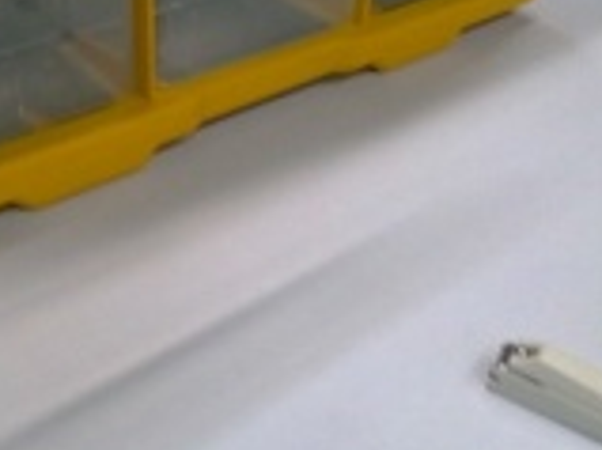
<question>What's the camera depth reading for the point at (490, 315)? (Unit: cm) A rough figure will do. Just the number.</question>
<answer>28</answer>
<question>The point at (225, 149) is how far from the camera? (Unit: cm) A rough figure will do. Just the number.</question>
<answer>34</answer>
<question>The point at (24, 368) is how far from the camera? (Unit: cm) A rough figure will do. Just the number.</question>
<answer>24</answer>
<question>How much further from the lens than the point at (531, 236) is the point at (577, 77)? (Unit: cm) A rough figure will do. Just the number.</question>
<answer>10</answer>
